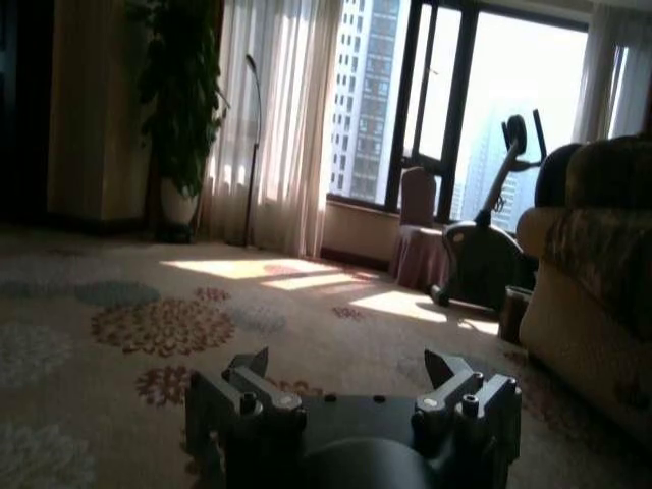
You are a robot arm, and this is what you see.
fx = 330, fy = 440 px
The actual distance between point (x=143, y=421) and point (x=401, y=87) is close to 3.45 m.
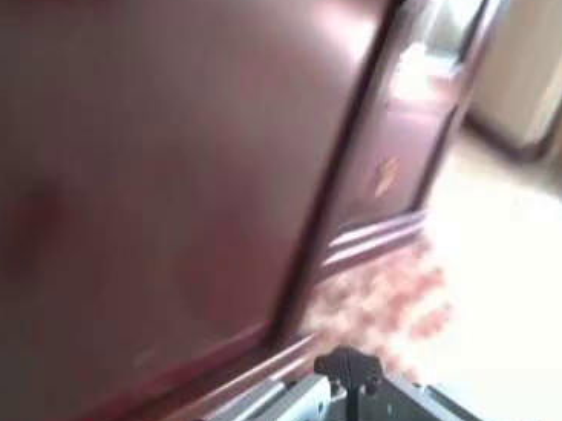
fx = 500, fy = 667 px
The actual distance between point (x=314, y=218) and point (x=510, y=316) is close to 0.89 m.
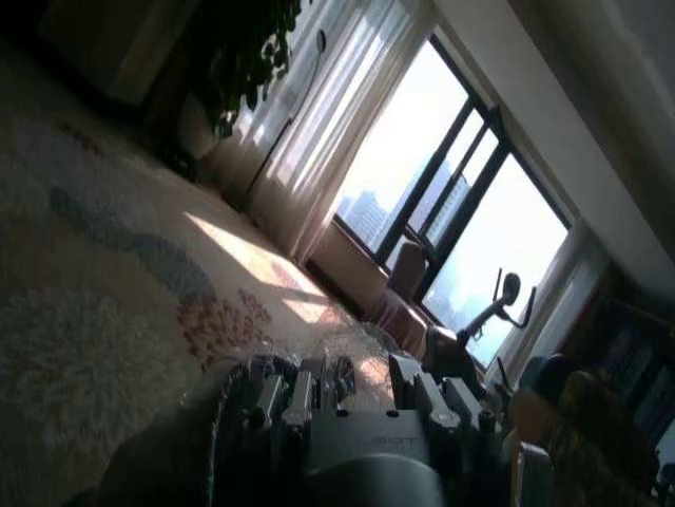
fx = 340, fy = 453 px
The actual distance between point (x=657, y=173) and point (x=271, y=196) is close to 3.39 m.
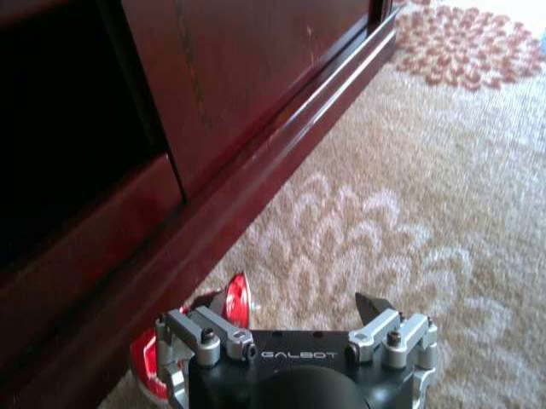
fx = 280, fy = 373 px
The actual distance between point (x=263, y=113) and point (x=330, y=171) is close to 0.12 m.
